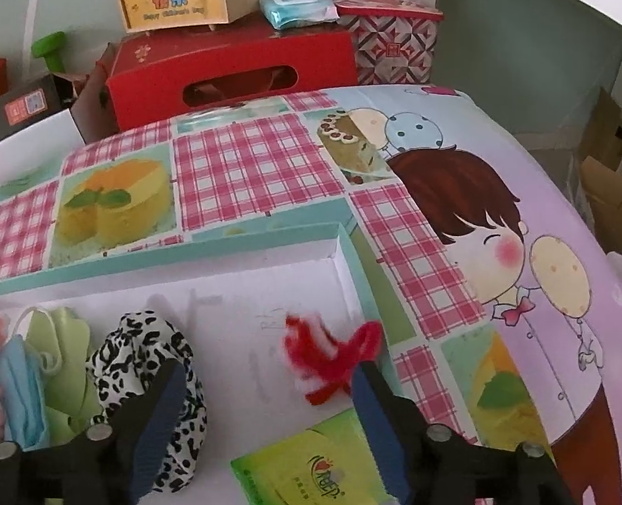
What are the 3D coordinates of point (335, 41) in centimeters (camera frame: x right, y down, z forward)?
(4.2, -29.0, 40.7)

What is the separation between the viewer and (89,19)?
16.71 inches

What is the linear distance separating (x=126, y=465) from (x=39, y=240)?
10.19 inches

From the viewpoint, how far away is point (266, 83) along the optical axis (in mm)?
408

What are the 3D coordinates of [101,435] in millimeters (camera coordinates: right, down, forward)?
(-49, 44, 62)

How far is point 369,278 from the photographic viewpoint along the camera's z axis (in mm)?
210

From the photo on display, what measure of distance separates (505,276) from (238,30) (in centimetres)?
45.0

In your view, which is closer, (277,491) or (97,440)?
(97,440)

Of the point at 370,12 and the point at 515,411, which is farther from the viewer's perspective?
the point at 370,12

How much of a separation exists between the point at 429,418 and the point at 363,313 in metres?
0.067

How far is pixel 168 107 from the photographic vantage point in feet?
1.238

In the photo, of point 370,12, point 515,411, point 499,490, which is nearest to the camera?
point 499,490

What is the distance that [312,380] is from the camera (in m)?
0.167

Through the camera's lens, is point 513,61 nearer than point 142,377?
No

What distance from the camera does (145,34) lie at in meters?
0.446

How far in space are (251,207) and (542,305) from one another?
21.5cm

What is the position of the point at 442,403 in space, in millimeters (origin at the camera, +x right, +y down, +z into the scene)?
(73, 78, 161)

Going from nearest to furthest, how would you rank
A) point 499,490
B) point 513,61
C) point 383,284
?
point 499,490 → point 383,284 → point 513,61

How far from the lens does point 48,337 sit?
0.168m

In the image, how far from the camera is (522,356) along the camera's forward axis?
17.1 cm

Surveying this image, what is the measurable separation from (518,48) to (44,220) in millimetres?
1127

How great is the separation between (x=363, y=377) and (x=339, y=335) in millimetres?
83

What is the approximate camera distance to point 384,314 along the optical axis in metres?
0.194
